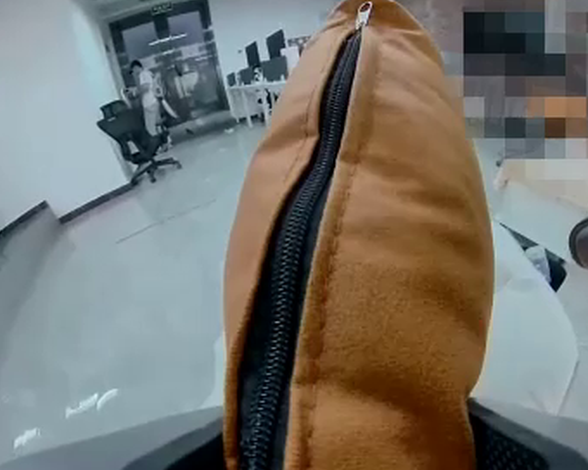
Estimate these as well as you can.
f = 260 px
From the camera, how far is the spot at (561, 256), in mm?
842 millimetres.
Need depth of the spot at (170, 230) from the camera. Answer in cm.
193.3 centimetres.
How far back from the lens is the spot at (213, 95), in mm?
5006 millimetres.
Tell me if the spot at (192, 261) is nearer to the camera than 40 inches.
No.
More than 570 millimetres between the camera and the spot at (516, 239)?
Yes.
